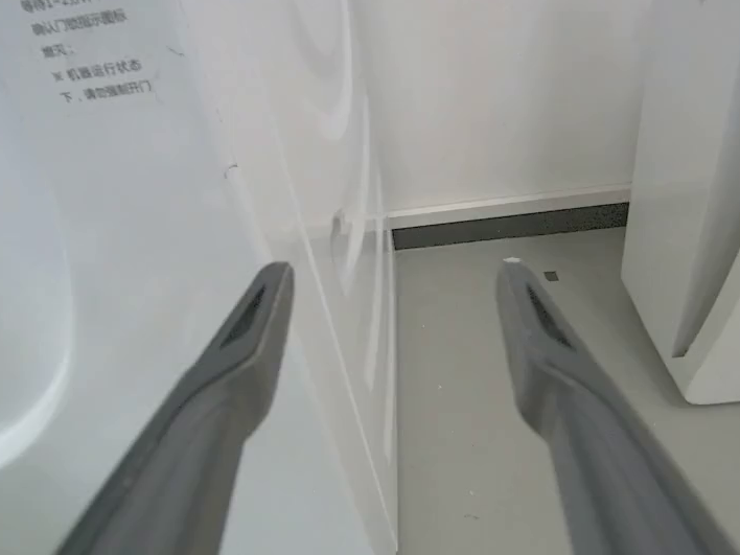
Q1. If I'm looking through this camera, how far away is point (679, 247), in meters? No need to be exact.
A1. 0.47 m from the camera.

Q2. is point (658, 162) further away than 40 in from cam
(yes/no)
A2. no

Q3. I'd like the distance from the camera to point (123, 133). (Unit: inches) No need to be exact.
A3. Close to 7 in.

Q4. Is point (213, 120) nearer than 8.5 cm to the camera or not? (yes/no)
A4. no

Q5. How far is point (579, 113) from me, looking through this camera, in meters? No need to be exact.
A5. Looks like 0.66 m.

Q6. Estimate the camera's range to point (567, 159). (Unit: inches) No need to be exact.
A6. Close to 28 in.

